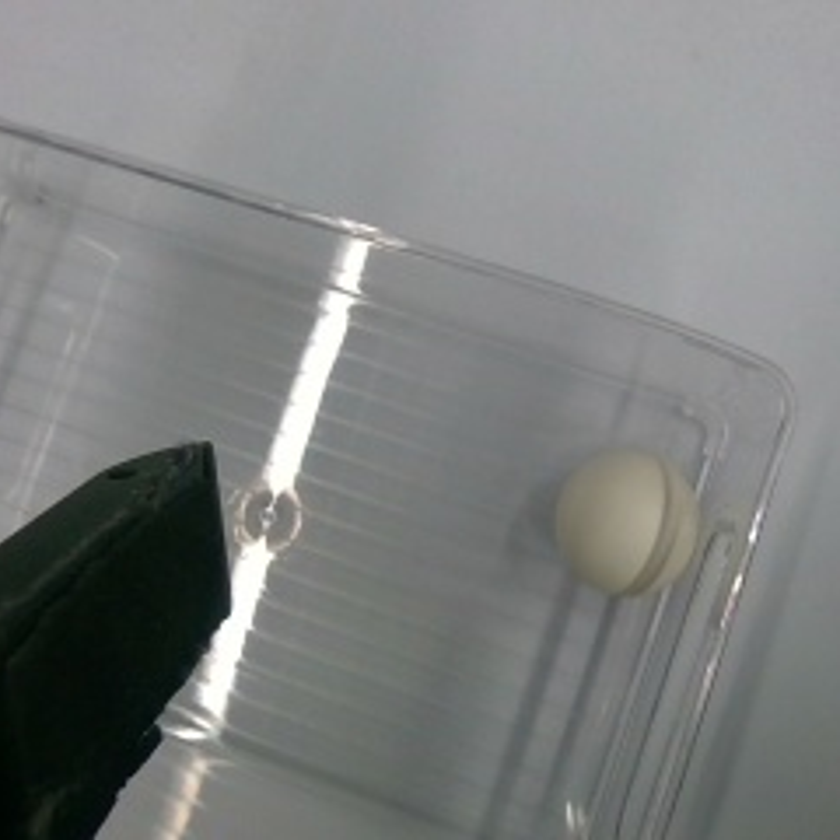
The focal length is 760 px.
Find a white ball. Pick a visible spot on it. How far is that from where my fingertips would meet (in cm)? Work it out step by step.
Where the fingertips would meet: pixel (593, 471), depth ~ 11.4 cm
White ball: pixel (628, 509), depth ~ 19.8 cm
Forward = object depth - fingertip depth = 19.8 - 11.4 = 8.4 cm
Right of the fingertips ~ 1.6 cm
Down from the fingertips ~ 1.6 cm
Total distance = sqrt(forward**2 + right**2 + down**2) = sqrt(8.4**2 + 1.6**2 + 1.6**2) = 8.7 cm
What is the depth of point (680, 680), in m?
0.239
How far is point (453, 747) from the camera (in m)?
0.241
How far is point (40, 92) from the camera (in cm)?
26.5
